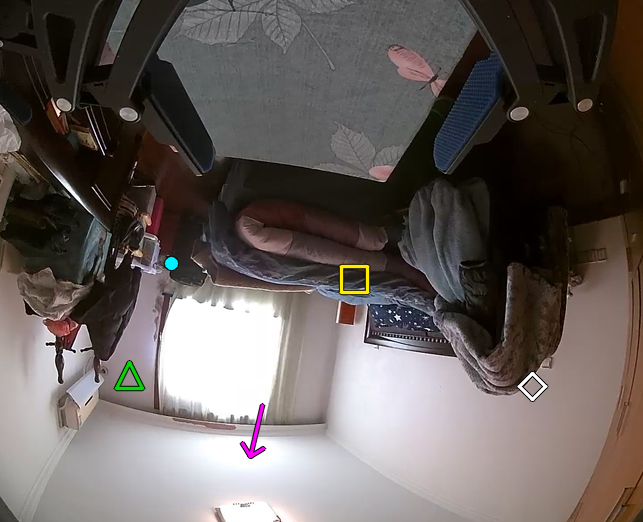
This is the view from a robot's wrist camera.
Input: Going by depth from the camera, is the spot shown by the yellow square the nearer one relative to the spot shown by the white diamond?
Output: yes
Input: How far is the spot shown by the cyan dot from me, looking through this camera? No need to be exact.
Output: 2.8 meters
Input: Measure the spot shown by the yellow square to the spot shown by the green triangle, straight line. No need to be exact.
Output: 3.2 meters
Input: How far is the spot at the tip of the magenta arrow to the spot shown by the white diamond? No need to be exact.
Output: 2.9 meters
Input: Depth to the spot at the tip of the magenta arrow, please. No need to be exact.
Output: 2.4 meters
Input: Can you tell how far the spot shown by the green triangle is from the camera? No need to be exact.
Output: 2.5 meters
